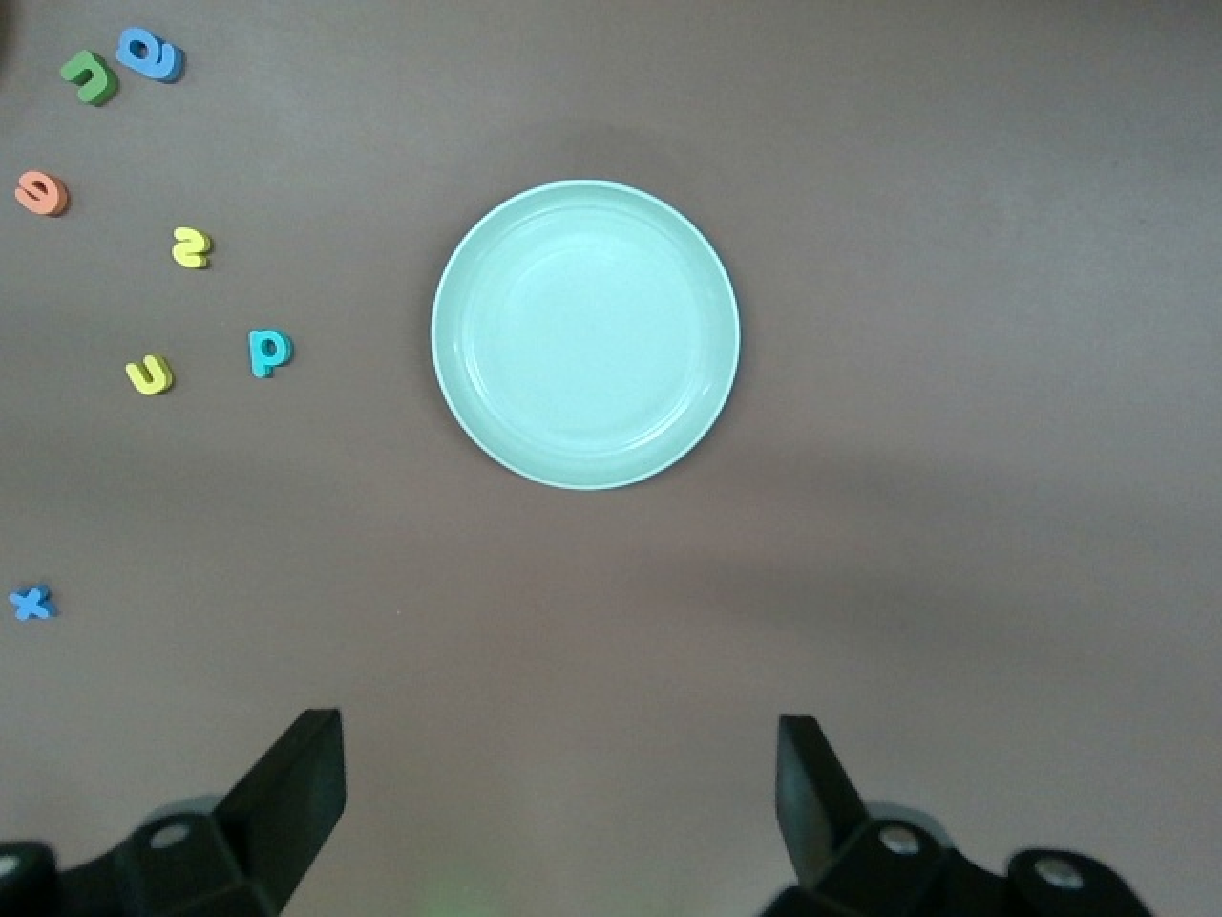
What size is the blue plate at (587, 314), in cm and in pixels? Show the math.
Real size ~ 19.9 cm
Edge pixels: (585, 180), (585, 488)
Apparent size = 488 - 180 = 308 px
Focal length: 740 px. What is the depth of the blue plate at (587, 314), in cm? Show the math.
Distance from the camera = focal length * real size / apparent size = 740 * 19.9 / 308 = 47.8 cm
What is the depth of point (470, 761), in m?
0.589
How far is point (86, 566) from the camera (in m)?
0.546
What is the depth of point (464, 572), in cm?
54.7
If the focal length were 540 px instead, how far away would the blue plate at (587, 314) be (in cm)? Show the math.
Distance from the camera = focal length * real size / apparent size = 540 * 19.9 / 308 = 34.9 cm
